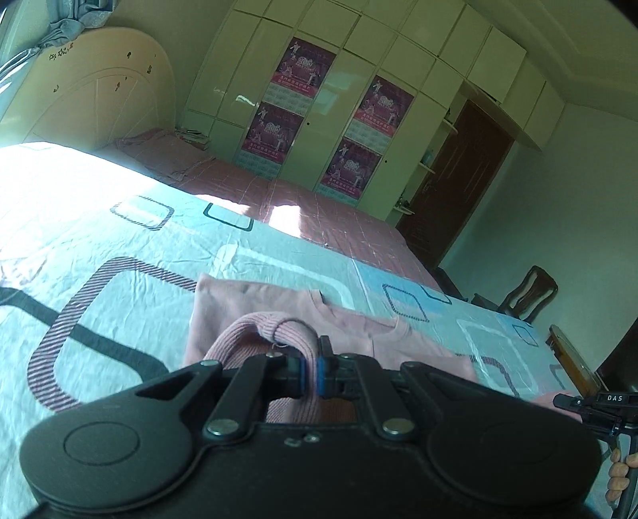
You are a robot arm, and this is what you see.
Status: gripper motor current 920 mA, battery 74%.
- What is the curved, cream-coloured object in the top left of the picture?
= It is the headboard of a bed.
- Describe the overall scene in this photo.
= This is a bedroom seen at a tilt, with a light blue patterned sheet in the foreground and a pink garment lying on it. Black gripper parts fill the bottom of the view, and one of them holds part of the pink fabric. Behind are pale green wall cabinets with posters on them, a brown door and a dark wooden chair.
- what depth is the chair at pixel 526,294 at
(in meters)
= 2.30
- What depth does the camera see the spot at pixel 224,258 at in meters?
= 0.48
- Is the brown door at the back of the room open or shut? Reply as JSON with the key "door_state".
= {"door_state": "shut"}
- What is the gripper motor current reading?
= 920 mA
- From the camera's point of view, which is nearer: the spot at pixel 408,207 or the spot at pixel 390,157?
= spot at pixel 390,157
